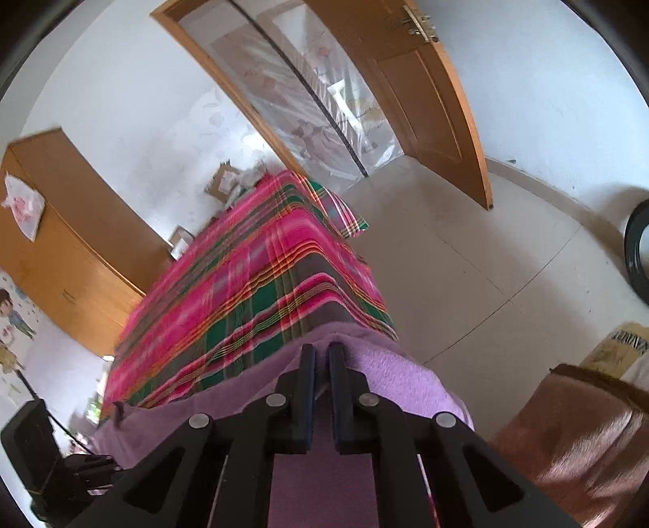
How far from the camera would you say point x=310, y=394 is (centimetres)? Roughly is fine. Write numbers in words. nine centimetres
Tell which is farther away: point x=191, y=303 or point x=322, y=182. point x=322, y=182
Say the depth of point x=219, y=294. [centimetres] Roughly is fine. Write numbers in words. thirty-three centimetres
Which is the more faraway one, point x=462, y=210 or point x=146, y=366? point x=462, y=210
Camera-to-point x=424, y=224 range (centimetres)? Roughly is fine. Write numbers in words. one hundred eighteen centimetres
I need the actual distance from point x=310, y=394 to point x=424, y=224, not the on-screen one. [centimetres] Roughly is fine. Write numbers in words. one hundred twenty-seven centimetres
How far is point x=219, y=294 from point x=191, y=303 (centimetres)? Roughly is fine. Write numbers in words. nine centimetres
